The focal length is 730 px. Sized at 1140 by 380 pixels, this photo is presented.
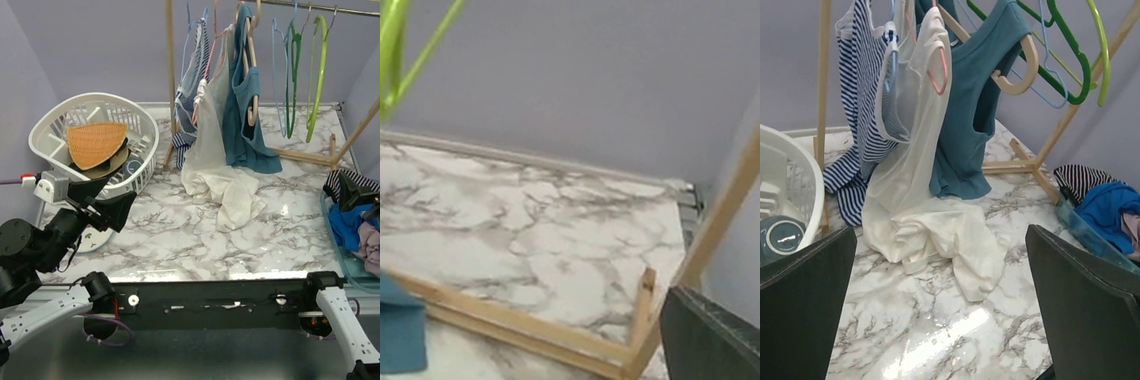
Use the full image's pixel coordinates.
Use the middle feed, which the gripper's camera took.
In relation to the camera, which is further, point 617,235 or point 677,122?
point 677,122

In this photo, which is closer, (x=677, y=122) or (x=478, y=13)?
(x=478, y=13)

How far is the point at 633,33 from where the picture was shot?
82.2cm

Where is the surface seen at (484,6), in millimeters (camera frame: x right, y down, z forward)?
(-96, -202, 800)

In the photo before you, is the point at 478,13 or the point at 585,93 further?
the point at 585,93

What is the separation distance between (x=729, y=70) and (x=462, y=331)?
1.395ft

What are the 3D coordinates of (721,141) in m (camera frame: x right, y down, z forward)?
(0.183, -0.059, 0.917)

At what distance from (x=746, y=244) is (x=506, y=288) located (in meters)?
0.277

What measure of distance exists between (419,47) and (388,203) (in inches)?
7.34

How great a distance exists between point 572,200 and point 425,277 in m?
0.220

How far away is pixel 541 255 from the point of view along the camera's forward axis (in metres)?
0.788

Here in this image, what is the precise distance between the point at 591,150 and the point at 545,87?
10.9 cm

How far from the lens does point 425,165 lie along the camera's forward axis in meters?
0.855

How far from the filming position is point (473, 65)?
84.6 cm

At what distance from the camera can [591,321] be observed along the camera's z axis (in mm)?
735

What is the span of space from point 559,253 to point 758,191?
229 millimetres

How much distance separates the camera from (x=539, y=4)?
0.800 m

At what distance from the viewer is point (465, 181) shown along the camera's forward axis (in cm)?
84.9

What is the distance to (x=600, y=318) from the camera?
0.742 m

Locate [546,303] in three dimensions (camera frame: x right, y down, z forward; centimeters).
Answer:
(-2.5, 11.5, 73.7)

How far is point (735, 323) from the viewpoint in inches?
4.83
